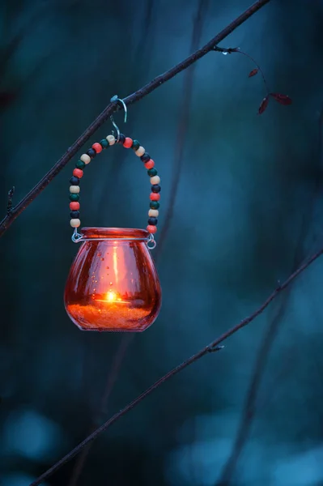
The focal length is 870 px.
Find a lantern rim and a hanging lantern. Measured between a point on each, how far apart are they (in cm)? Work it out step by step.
Lantern rim: at (114, 233), depth ≈ 70.1 cm
Hanging lantern: at (114, 259), depth ≈ 69.5 cm
Gap across the image ≈ 2.1 cm
Depth gap = 70.1 − 69.5 = 0.6 cm
Straight-line distance = √(gap across the image² + depth gap²) = √(2.1² + 0.6²) = 2.2 cm
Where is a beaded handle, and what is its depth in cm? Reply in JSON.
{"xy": [87, 160], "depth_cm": 72.2}
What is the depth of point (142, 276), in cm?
69.9
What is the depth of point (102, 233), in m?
0.701
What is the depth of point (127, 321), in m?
0.698
